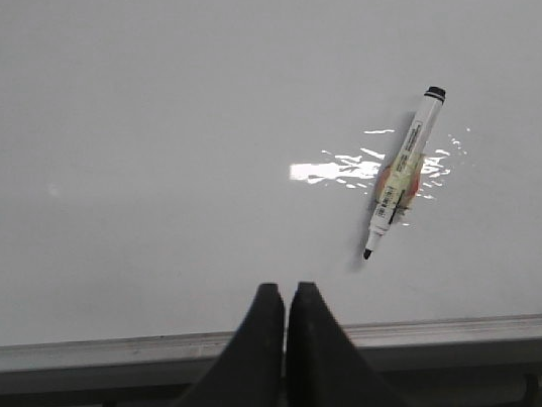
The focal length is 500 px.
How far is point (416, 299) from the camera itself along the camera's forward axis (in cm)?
38.6

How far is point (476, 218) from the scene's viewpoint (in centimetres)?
38.5

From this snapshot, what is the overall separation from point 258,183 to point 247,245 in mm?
48

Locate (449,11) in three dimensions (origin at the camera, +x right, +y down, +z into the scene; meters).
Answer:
(0.139, -0.149, 0.379)

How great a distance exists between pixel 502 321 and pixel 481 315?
16mm

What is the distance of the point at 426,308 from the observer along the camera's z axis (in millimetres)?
386

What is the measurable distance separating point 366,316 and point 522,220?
0.143m

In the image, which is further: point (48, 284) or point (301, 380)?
point (48, 284)

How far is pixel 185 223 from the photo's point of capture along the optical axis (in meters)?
0.377

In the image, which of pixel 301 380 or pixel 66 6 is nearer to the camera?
pixel 301 380

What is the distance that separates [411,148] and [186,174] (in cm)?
16.8

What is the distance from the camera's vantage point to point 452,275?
386mm

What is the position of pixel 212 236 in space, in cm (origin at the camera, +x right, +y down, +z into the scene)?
(-4.4, 2.5, 37.8)

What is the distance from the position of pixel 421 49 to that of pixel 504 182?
0.399ft

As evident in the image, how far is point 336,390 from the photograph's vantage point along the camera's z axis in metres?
0.074

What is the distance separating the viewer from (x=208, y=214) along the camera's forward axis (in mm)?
377

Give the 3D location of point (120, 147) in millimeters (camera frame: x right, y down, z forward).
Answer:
(-112, -41, 374)

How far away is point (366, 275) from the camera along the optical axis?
384 mm

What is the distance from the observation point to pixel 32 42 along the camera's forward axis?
370mm

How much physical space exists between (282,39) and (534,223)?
0.242 meters

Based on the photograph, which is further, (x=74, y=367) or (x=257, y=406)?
(x=74, y=367)
